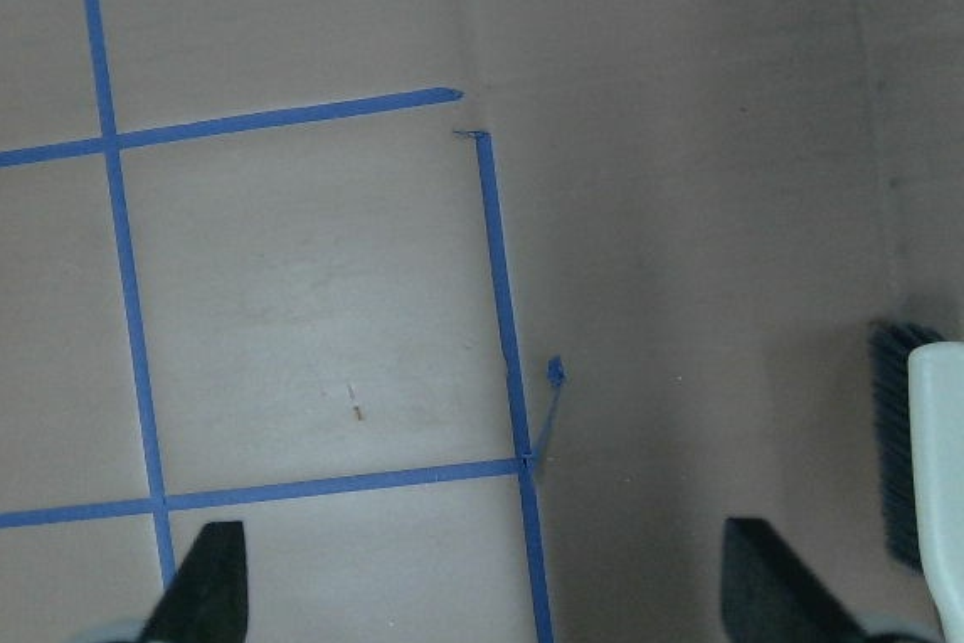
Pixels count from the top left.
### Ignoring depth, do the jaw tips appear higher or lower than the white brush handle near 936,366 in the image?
lower

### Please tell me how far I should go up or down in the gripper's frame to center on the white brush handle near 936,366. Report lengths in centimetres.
3.1 cm down

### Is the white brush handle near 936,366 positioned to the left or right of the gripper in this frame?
right

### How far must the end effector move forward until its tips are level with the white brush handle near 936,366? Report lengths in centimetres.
about 25.9 cm

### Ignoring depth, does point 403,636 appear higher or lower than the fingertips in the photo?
lower

